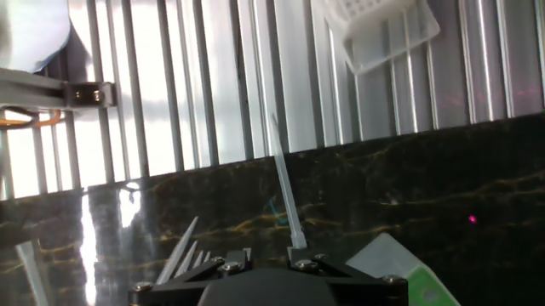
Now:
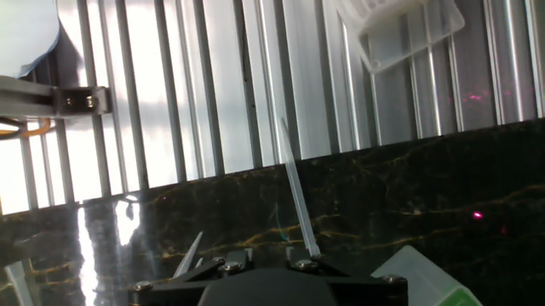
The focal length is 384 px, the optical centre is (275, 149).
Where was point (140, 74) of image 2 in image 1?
[143, 71]
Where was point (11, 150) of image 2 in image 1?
[24, 138]
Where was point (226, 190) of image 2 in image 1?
[220, 180]
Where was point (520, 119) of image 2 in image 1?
[491, 119]
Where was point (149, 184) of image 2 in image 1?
[149, 172]
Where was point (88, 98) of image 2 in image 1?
[96, 92]
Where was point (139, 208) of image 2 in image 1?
[140, 195]
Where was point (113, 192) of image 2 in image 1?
[116, 179]
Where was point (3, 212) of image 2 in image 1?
[15, 196]
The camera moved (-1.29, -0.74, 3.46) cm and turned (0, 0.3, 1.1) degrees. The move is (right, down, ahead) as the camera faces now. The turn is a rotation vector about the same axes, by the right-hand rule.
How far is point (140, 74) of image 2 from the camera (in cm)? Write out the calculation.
Match in image 1: (143, 71)
Lens distortion: small
Corrected for the turn = (143, 71) rotated by (0, -0.3, -1.1) degrees = (139, 73)
Disparity in x = 139 - 140 = -1 px, too small to triangulate
Depth ≈ 39.6 cm
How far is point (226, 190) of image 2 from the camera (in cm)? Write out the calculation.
Match in image 1: (220, 180)
Lens distortion: small
Corrected for the turn = (220, 180) rotated by (0, -0.3, -1.1) degrees = (219, 181)
Disparity in y = 181 - 190 = -9 px, too small to triangulate
Depth ≈ 39.2 cm
